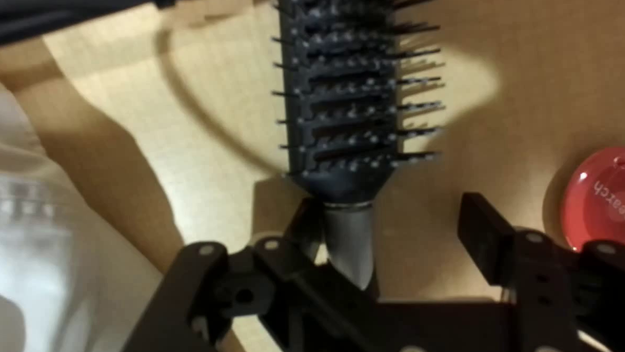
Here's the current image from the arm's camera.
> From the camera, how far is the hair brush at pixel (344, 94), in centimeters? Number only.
13.1
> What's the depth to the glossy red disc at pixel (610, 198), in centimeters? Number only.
16.9
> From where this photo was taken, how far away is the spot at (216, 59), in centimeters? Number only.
15.2
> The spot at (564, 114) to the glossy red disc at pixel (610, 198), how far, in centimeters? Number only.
4.3
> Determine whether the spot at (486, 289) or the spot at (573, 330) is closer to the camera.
spot at (573, 330)
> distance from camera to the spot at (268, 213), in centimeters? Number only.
16.1
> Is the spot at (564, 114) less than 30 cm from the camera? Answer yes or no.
yes
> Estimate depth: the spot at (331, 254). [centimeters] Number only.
15.1
